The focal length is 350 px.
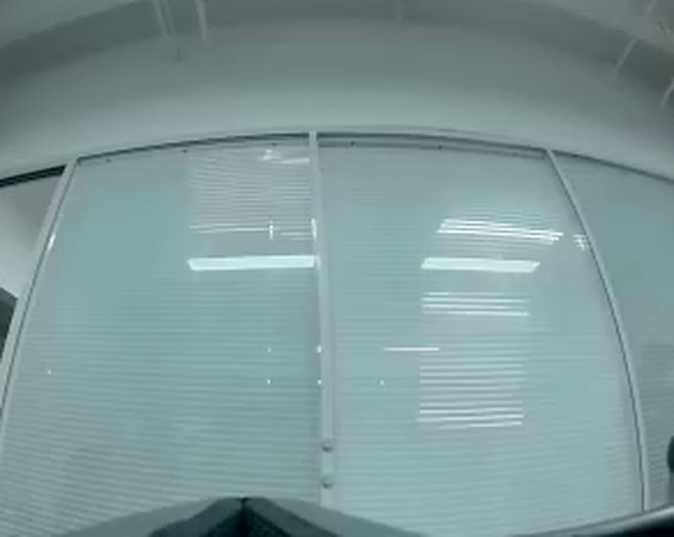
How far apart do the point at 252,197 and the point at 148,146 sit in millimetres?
507

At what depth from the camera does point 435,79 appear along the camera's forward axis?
1.69 m

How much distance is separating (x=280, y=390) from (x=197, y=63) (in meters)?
1.62

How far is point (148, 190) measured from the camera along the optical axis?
1.16 meters

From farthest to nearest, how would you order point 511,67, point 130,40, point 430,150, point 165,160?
point 511,67 → point 130,40 → point 430,150 → point 165,160

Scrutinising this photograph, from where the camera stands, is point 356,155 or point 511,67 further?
point 511,67

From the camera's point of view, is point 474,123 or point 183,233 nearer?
point 183,233

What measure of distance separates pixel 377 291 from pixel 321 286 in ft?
0.56

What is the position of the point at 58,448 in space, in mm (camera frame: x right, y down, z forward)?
(-763, 495, 681)

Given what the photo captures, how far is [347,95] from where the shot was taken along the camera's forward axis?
4.994 ft

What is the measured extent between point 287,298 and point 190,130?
841 millimetres

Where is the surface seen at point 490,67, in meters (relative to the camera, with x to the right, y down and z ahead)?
(0.868, -1.095, 1.849)

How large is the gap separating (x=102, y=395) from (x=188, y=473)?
343 millimetres

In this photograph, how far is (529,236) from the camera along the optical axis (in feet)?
4.27

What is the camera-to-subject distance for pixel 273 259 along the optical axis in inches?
42.98

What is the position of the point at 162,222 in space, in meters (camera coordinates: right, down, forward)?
(-0.584, -0.176, 1.100)

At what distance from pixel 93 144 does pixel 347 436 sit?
149.8 centimetres

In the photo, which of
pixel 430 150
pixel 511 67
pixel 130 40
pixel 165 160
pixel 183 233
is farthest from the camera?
pixel 511 67

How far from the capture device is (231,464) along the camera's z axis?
30.54 inches

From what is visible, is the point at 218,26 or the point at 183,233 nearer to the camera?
the point at 183,233

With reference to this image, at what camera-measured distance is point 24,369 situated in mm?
761

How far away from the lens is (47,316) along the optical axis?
86.2cm

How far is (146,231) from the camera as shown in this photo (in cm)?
107.2
